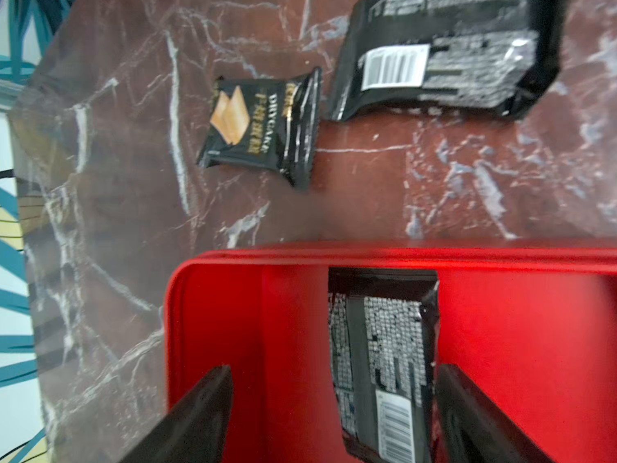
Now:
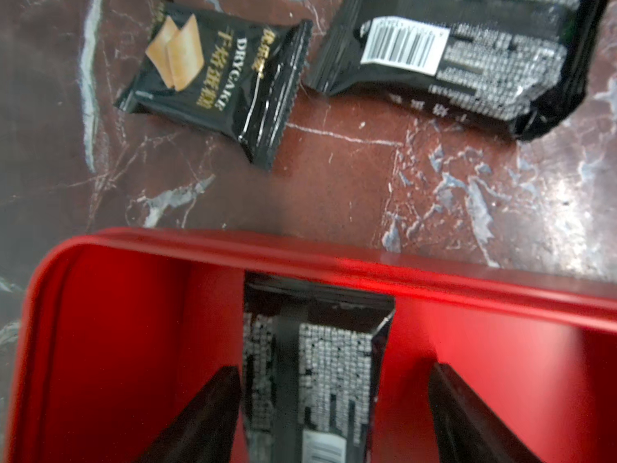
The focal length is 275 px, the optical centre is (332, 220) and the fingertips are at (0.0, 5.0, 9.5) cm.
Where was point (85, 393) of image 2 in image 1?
[203, 368]
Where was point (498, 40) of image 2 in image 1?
[471, 42]
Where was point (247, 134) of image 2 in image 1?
[287, 165]
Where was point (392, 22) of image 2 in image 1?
[380, 51]
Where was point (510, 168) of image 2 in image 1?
[513, 145]
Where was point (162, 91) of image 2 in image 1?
[225, 147]
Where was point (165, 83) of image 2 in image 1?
[226, 141]
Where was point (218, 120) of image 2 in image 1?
[265, 160]
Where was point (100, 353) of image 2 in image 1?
[209, 340]
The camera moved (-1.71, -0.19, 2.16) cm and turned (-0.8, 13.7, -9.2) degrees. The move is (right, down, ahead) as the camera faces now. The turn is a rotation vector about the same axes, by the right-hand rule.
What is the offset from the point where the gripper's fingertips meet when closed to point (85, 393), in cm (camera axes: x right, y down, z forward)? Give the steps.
Same point in image 1: (203, 368)
Lens distortion: small, but non-square pixels can throw off triangulation
Estimated depth ≈ 8.4 cm
Right of the camera ≈ -7.6 cm
Down from the camera ≈ 4.9 cm
From the fingertips = (right, down, depth) - fingertips = (-7.6, 4.9, 8.4) - (0.0, 5.0, 9.5) = (-7.6, -0.1, -1.1) cm
If I closed now, would that point be between the fingertips? no
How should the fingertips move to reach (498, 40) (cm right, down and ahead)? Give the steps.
Same point in image 1: (471, 42)
Lens distortion: small
Without the rotation = (471, 42) rotated by (0.8, -13.7, 9.2) degrees = (421, 71)
Parallax in x = 421 - 498 = -77 px
Pixels from centre = 421 - 332 = 89 px
Depth = (focal length · move right - pixels from centre · move ahead) / parallax = (275 · (-1.71) - 89 · 2.16) / (-77) = (-470.25 - 192.24) / (-77) = -662.49 / (-77) = 8.6 cm
Right of the camera ≈ 5.2 cm
Down from the camera ≈ -5.3 cm
From the fingertips = (right, down, depth) - fingertips = (5.2, -5.3, 8.6) - (0.0, 5.0, 9.5) = (5.2, -10.3, -0.9) cm
If I closed now, would that point be between the fingertips? no
